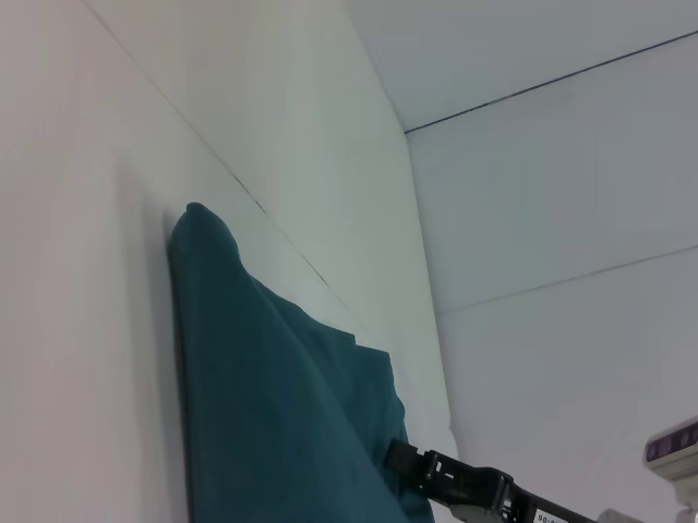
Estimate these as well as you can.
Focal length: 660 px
camera range to the spot at pixel (591, 367) (mm) = 901
distance the spot at pixel (591, 367) to the spot at pixel (524, 450) (mm) = 145
the spot at pixel (183, 32) / the spot at pixel (336, 184) distance (mm) = 285
